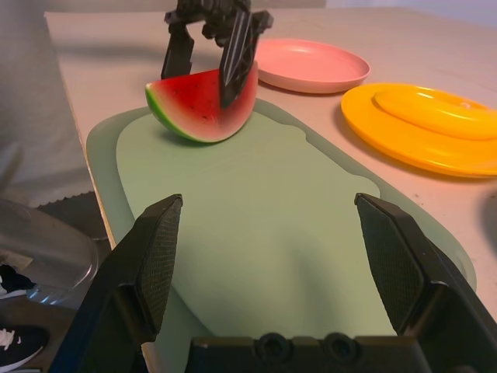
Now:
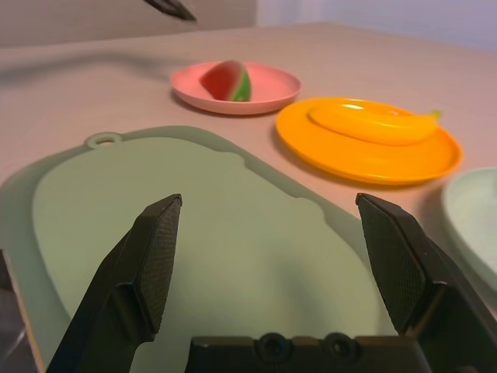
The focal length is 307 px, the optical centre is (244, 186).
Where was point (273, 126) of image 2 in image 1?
[339, 106]
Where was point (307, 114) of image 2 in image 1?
[372, 98]
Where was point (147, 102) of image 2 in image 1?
hidden
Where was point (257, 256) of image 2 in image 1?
[313, 221]
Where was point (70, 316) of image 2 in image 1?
hidden
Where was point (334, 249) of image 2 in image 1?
hidden
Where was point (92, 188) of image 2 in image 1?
[167, 142]
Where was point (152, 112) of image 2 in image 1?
hidden
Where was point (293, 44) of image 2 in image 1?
[364, 28]
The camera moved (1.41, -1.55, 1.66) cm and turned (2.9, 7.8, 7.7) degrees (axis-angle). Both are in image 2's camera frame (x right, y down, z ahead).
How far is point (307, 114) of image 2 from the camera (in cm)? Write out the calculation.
Same point in image 1: (372, 98)
Lens distortion: small
With the camera's turn undone = (372, 98) rotated by (-2.9, -7.8, -7.7) degrees = (313, 105)
Parallax in y = 105 - 114 = -9 px, too small to triangulate
Estimated depth: about 37.3 cm
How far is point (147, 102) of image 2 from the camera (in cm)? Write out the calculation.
Same point in image 1: hidden, so can't triangulate
Estimated depth: about 40.8 cm
